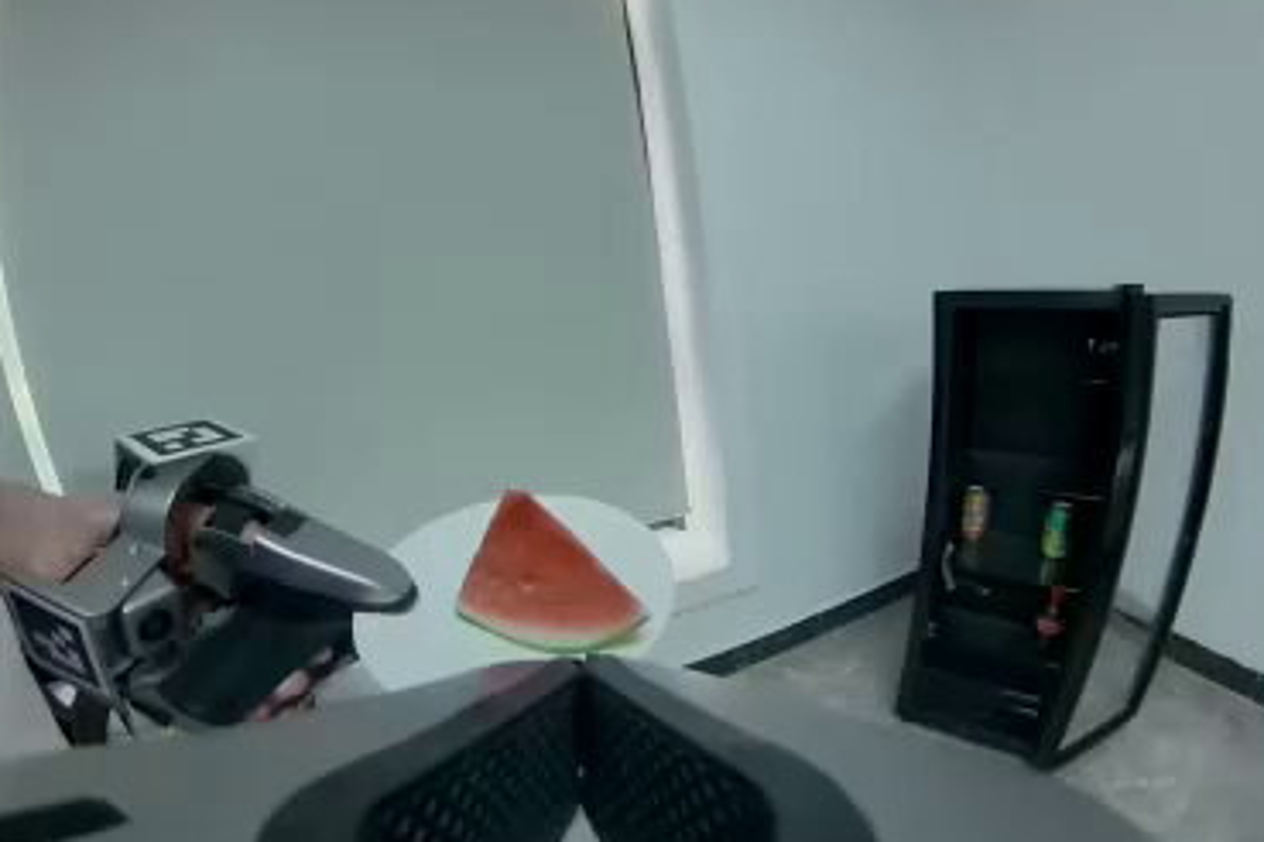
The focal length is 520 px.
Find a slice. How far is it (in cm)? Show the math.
Pixel: (536, 583)
Endpoints: (482, 550), (641, 621)
Size in the image = sqrt((641 - 482)**2 + (621 - 550)**2) = 174 px
Real size ~ 7.2 cm
Depth = focal length * real size / size in the image = 520 * 7.2 / 174 = 21.5 cm
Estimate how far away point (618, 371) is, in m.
1.312
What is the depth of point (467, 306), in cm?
116.9
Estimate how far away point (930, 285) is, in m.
1.369
